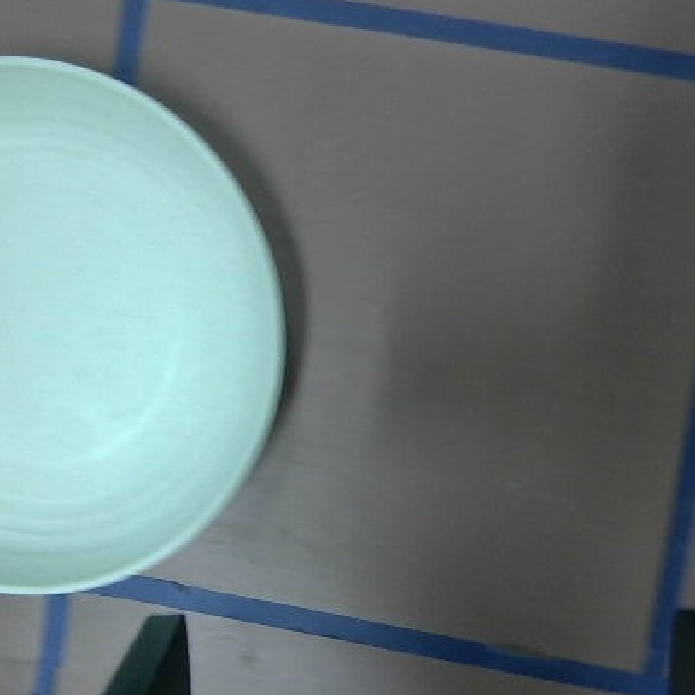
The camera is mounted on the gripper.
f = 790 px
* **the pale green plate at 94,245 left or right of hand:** Left
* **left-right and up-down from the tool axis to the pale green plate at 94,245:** Left by 11.8 cm / up by 8.1 cm
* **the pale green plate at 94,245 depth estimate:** 31.1 cm
